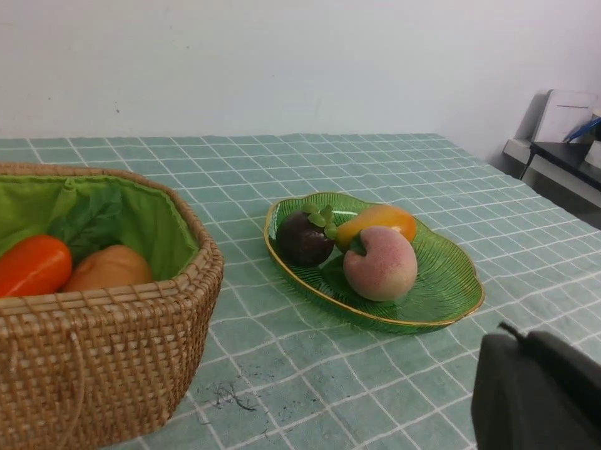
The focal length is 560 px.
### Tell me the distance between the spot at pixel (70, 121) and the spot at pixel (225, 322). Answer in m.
0.379

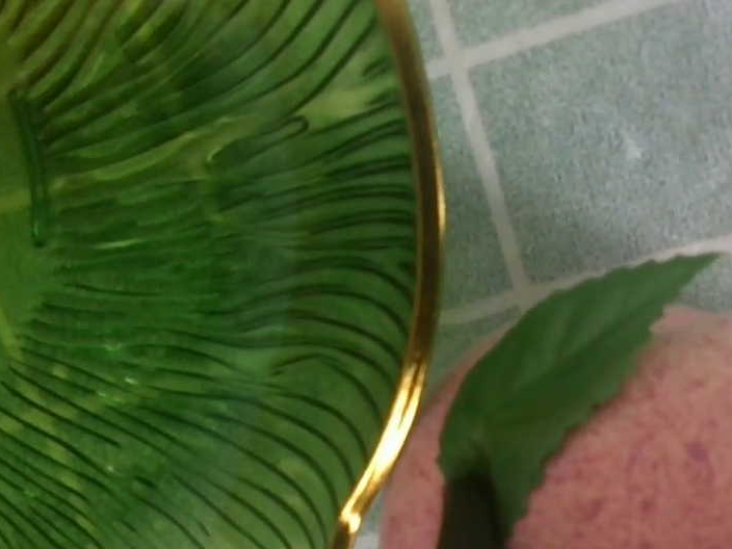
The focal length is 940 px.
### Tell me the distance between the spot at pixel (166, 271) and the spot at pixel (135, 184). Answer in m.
0.016

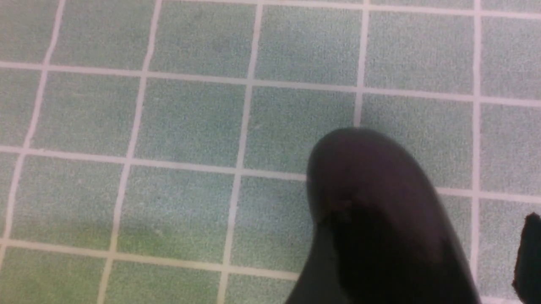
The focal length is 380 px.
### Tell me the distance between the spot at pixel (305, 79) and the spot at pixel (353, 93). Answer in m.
0.023

